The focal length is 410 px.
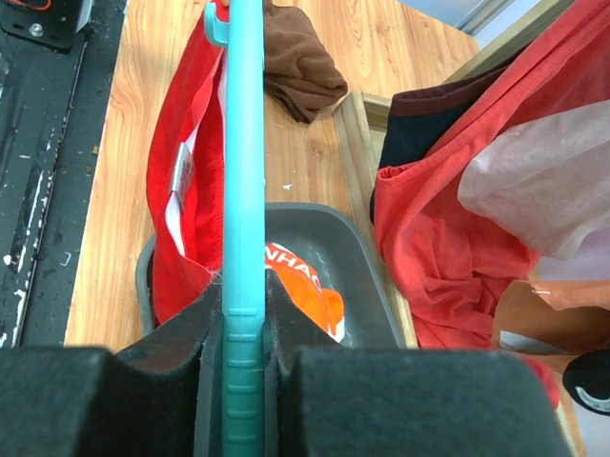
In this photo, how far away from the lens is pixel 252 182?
0.113m

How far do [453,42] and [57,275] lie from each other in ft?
2.842

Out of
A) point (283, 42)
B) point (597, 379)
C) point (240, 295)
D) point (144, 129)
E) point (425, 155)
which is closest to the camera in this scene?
point (240, 295)

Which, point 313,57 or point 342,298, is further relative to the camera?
point 313,57

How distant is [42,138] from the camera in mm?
391

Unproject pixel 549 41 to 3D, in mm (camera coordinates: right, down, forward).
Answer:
(177, -137, 315)

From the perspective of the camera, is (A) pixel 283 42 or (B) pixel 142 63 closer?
(B) pixel 142 63

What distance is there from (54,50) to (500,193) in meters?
0.484

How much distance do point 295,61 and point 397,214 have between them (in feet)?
0.858

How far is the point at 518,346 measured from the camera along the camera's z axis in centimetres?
37.8

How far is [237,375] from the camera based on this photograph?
10.0 cm

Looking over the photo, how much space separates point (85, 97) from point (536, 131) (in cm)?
44.2

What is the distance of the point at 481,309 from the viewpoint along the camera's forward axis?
54.8 centimetres

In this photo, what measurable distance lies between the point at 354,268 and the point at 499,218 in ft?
0.517

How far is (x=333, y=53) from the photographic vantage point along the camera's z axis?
670 mm

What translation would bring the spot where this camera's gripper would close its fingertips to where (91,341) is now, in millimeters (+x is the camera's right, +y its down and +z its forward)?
(-172, 83, 205)

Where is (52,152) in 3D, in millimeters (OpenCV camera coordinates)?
(-257, -77, 393)

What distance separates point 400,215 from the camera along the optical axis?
42.9 cm

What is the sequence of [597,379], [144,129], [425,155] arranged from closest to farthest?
[597,379]
[425,155]
[144,129]

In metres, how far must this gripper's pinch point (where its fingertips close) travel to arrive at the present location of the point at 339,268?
0.354

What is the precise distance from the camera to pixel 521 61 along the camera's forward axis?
1.088 feet

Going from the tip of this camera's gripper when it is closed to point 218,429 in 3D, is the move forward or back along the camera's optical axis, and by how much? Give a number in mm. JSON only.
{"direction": "back", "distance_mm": 55}

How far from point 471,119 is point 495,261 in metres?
0.258

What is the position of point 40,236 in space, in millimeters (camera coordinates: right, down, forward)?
(-248, 8, 361)

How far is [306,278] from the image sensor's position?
1.374 feet

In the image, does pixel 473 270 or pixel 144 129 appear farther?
pixel 473 270

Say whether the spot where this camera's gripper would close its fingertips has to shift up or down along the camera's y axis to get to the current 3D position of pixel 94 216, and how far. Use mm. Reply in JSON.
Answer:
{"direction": "up", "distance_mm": 30}
